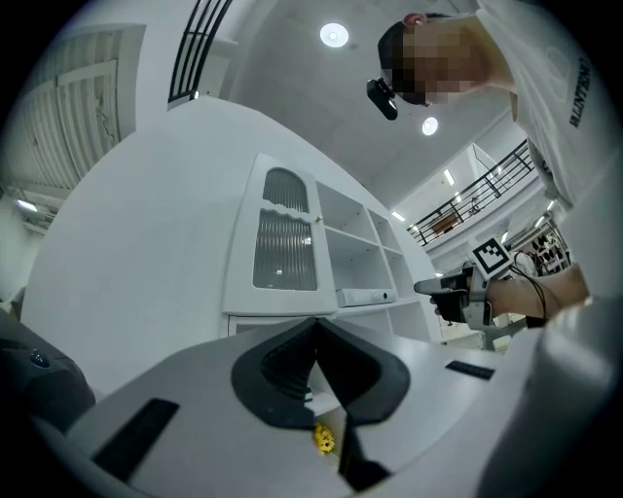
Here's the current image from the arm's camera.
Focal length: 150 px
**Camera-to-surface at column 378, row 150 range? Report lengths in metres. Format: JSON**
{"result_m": 4.38}

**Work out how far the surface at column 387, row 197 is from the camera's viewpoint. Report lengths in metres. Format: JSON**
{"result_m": 5.55}

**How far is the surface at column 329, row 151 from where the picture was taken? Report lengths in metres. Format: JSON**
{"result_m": 4.49}

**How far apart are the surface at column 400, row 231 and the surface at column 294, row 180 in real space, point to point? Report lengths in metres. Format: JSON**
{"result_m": 1.86}

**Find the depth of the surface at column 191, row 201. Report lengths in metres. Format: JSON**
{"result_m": 0.57}

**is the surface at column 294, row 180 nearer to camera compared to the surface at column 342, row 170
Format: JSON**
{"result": true}

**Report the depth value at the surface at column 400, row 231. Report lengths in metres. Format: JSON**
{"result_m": 1.91}

